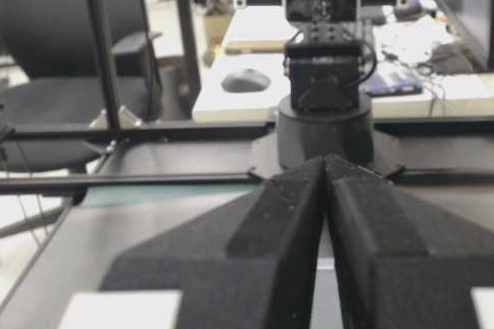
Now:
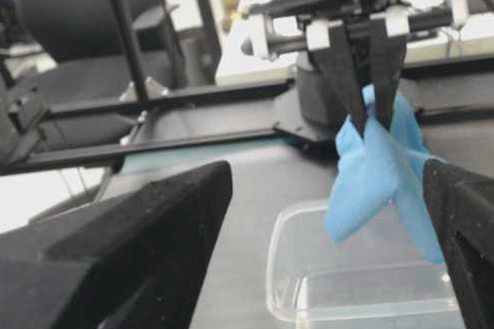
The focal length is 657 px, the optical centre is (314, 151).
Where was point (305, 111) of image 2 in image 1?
[283, 158]
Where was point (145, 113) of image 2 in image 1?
[115, 143]
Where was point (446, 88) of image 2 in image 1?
[429, 148]
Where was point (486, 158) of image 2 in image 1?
hidden
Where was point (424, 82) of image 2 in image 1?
[408, 139]
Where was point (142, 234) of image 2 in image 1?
on the gripper
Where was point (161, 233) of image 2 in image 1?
on the gripper
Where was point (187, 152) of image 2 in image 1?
[155, 190]
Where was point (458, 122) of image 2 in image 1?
[440, 185]
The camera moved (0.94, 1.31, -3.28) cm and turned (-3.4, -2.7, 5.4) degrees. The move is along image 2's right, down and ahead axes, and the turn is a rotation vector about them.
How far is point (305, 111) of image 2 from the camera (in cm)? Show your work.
Match in image 1: (283, 158)
Lens distortion: small
Without the rotation = (283, 158) rotated by (3.4, 2.7, -5.4) degrees = (313, 120)
Shift in y = 120 − 111 = 9 px, too small to triangulate
Depth by eye ≈ 78.8 cm
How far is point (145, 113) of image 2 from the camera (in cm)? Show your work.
Match in image 1: (115, 143)
Lens distortion: small
Without the rotation = (115, 143) rotated by (3.4, 2.7, -5.4) degrees = (146, 121)
Shift in y = 121 − 113 = 8 px, too small to triangulate
Depth by eye ≈ 91.8 cm
